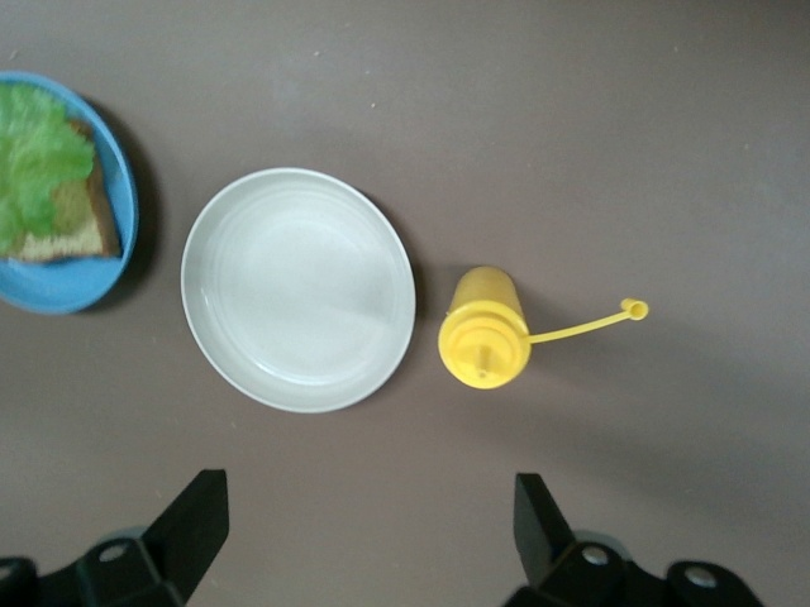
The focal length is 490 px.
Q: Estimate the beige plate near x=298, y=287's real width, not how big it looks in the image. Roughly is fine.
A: Around 20 centimetres
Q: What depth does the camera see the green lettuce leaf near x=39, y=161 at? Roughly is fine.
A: Around 40 centimetres
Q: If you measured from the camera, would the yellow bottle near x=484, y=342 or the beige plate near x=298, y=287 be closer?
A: The yellow bottle
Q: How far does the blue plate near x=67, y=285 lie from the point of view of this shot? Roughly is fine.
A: Around 45 centimetres
